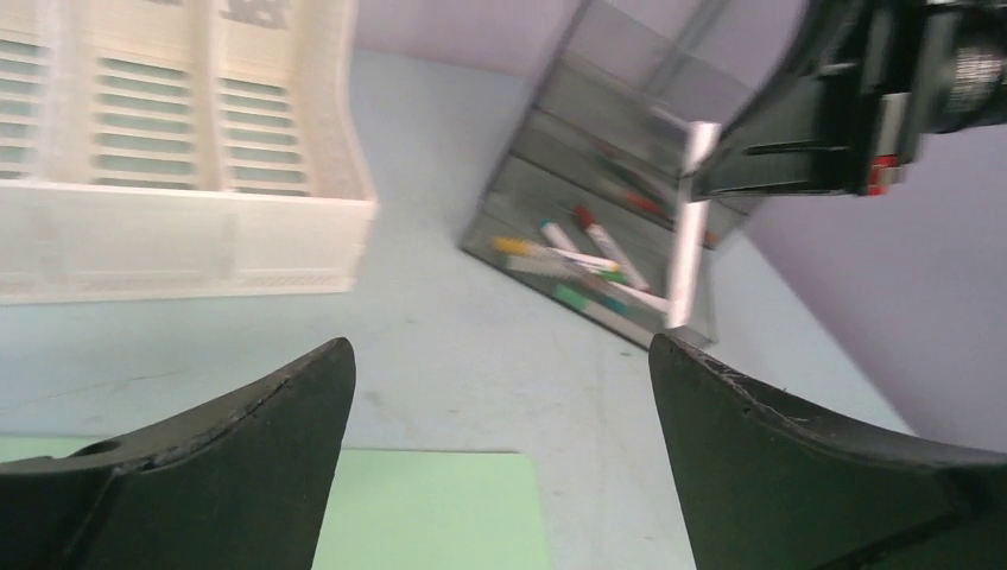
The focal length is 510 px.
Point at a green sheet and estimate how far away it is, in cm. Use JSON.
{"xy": [431, 510], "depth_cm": 30.4}
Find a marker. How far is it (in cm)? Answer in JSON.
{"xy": [593, 228], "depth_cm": 53.9}
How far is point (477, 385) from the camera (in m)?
0.37
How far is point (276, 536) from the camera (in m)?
0.10
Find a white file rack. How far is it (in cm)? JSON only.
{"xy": [187, 220], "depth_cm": 26.8}
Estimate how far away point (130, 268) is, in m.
0.28
